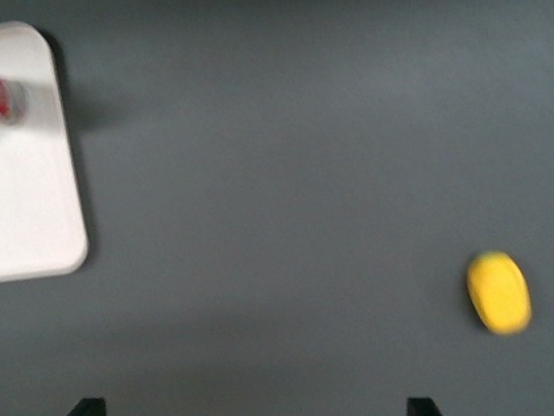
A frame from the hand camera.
Q1. Can you tell how far the surface at 363,307 is from the camera?
A1. Approximately 54.1 centimetres.

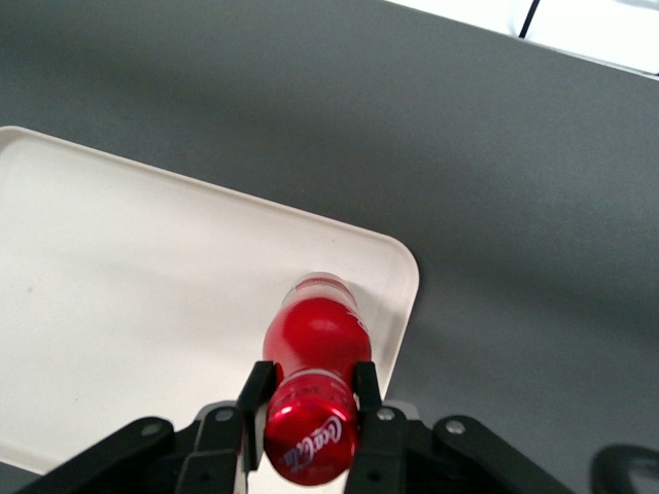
Q2. Can you tell how far the surface at 466,181 is from the camera?
A2. Approximately 32.4 centimetres.

